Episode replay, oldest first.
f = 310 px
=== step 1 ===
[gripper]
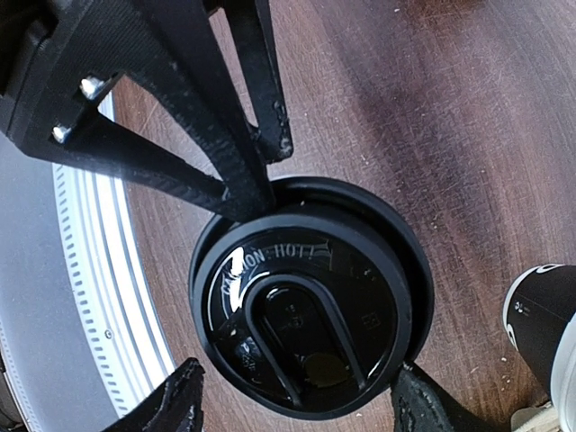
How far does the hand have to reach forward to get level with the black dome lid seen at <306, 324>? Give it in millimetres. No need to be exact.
About 6 mm.
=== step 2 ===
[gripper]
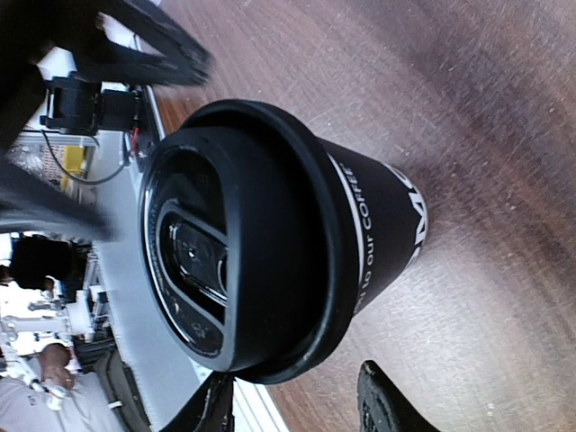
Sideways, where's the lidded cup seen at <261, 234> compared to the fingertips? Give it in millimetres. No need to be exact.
8 mm to the left.
